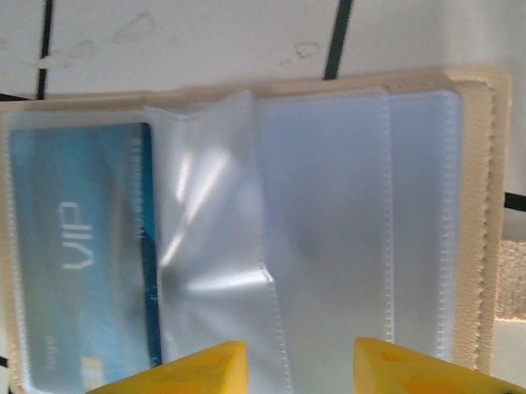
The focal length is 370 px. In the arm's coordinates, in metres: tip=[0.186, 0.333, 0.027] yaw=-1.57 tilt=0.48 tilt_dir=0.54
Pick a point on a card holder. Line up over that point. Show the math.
Card holder: pixel (476, 213)
Going straight down, the gripper lands at: (307, 346)
Error right in the image ≈ 0.044 m
Error up in the image ≈ 0.037 m
Image right, in the arm's axes = (cos(yaw), sin(yaw)) = (cos(-1.57), sin(-1.57)) = (0.001, -1.000)
Image up, in the arm's axes = (-sin(yaw), cos(yaw)) = (1.000, 0.001)
Move = error right * image right + error up * image up = 0.044 * (0.001, -1.000) + 0.037 * (1.000, 0.001) = (0.037, -0.044) m
Target = tip + move = (0.186, 0.333) + (0.037, -0.044) = (0.223, 0.289) m
Length of the move = sqrt(0.037^2 + (-0.044)^2) = 0.057 m
Lined up already (within 0.02 m)? 0.057 >= 0.02, so no
